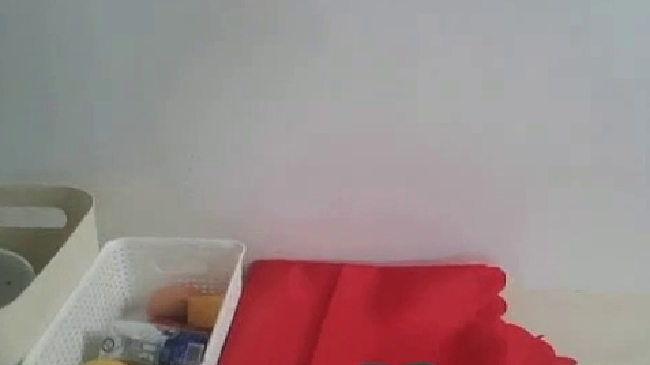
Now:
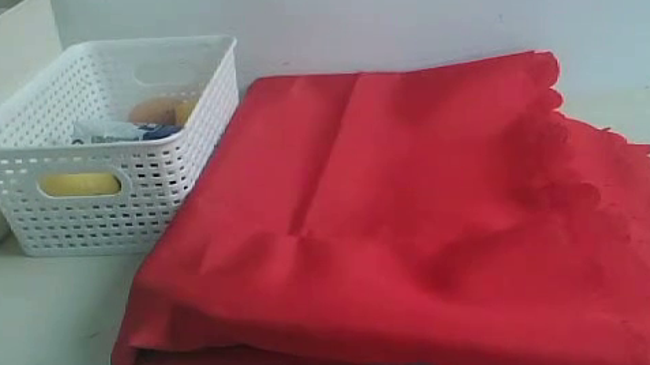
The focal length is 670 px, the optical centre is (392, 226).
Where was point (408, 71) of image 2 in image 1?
[383, 264]
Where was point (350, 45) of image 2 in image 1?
[337, 241]
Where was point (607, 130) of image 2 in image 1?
[540, 338]
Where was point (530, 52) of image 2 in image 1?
[483, 265]
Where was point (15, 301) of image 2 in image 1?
out of view
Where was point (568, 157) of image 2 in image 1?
out of view
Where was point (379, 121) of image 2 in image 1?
[356, 318]
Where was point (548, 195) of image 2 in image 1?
out of view
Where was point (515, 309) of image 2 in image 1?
out of view
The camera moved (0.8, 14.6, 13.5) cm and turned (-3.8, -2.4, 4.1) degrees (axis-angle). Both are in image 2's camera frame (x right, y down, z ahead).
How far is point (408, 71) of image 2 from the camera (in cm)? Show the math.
In image 1: (383, 264)
Lens distortion: small
Corrected for the turn = (383, 264) rotated by (3.8, 2.4, -4.1) degrees = (412, 219)
Parallax in y = 219 - 71 = 148 px
Pixels from centre = 219 - 226 = -7 px
Depth = (focal length * move down - pixels from centre * move ahead) / parallax = (670 * 14.6 - (-7) * 13.5) / 148 = (9782 - (-94.5)) / 148 = 9876.5 / 148 = 66.7 cm
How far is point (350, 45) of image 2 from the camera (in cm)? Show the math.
In image 1: (337, 241)
Lens distortion: small
Corrected for the turn = (337, 241) rotated by (3.8, 2.4, -4.1) degrees = (365, 199)
Parallax in y = 199 - 45 = 154 px
Pixels from centre = 199 - 226 = -27 px
Depth = (focal length * move down - pixels from centre * move ahead) / parallax = (670 * 14.6 - (-27) * 13.5) / 154 = (9782 - (-364.5)) / 154 = 10146.5 / 154 = 65.9 cm
